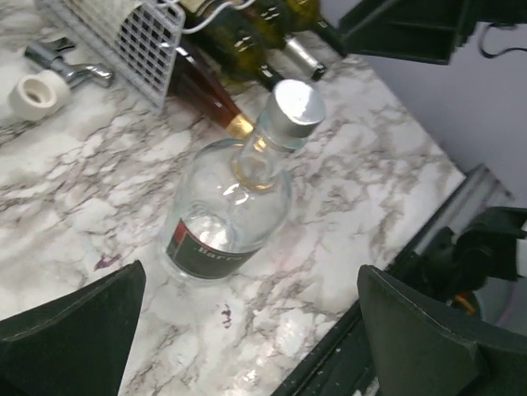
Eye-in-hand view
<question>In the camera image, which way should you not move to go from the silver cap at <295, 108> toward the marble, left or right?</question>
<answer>right</answer>
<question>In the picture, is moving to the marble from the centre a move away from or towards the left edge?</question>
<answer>towards</answer>
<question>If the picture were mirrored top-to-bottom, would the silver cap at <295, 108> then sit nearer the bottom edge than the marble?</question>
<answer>yes</answer>
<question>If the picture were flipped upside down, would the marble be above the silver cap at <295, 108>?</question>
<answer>yes</answer>
